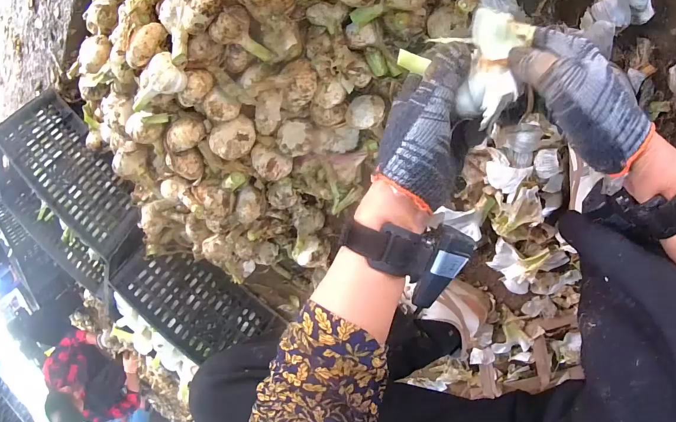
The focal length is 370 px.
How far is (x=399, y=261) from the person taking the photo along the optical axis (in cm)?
26.7

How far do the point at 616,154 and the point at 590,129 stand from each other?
0.026 m

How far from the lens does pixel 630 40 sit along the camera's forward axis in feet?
0.918

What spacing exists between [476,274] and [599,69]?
0.441 m

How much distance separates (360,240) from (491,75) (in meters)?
0.154

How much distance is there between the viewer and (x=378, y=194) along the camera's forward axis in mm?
267

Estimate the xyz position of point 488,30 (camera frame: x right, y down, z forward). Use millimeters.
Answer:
(102, -125, 214)

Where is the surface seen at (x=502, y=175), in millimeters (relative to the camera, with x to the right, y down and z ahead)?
(190, -38, 390)

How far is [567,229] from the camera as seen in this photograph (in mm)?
265

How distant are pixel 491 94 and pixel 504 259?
0.343m

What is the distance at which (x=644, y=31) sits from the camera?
0.866 ft

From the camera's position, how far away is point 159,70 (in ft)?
1.087

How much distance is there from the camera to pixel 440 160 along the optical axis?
256 millimetres

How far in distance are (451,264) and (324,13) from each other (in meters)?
0.288

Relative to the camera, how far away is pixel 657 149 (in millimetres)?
158

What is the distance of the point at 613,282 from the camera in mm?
199

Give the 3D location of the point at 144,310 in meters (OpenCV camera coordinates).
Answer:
(-0.387, 0.204, 0.627)
